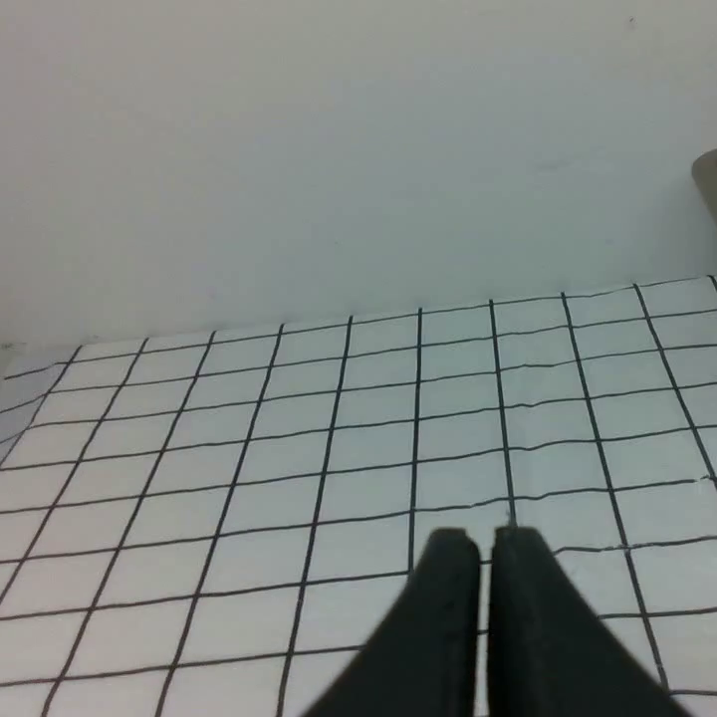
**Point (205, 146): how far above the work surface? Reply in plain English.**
Relative to the work surface, the height of point (205, 146) is 12.5 cm.

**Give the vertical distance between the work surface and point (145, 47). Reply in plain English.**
Relative to the work surface, the height of point (145, 47) is 18.6 cm.

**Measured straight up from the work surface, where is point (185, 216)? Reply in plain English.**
Point (185, 216) is 8.3 cm above the work surface.

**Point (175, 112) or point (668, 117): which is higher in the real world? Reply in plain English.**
The one that's higher is point (175, 112).

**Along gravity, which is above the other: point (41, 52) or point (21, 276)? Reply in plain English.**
The one that's higher is point (41, 52).

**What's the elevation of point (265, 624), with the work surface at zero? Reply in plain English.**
Relative to the work surface, the height of point (265, 624) is 0.0 cm.

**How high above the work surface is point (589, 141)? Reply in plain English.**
Relative to the work surface, the height of point (589, 141) is 9.8 cm.

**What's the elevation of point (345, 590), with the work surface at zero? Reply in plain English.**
Point (345, 590) is 0.0 cm above the work surface.

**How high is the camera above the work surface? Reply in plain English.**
The lens's height over the work surface is 27.3 cm.

